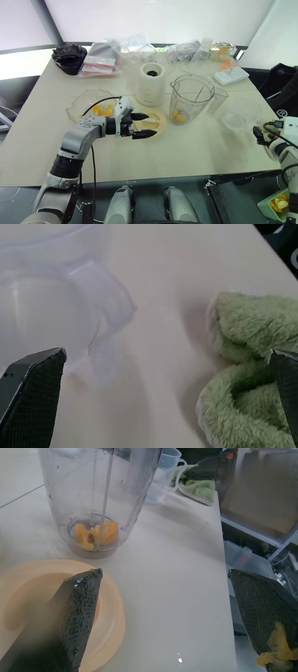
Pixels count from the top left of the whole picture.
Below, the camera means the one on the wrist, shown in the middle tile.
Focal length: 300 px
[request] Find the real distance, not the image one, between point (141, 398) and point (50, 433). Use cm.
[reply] ~9.3 cm
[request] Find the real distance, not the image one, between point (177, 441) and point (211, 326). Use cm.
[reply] ~8.2 cm
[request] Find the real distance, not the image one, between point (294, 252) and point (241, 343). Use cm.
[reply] ~32.4 cm
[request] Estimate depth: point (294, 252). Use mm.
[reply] 441 mm from the camera.
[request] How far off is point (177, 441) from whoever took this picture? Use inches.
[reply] Depth: 6.4 in.
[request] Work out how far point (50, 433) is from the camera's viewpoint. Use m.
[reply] That's 0.081 m.
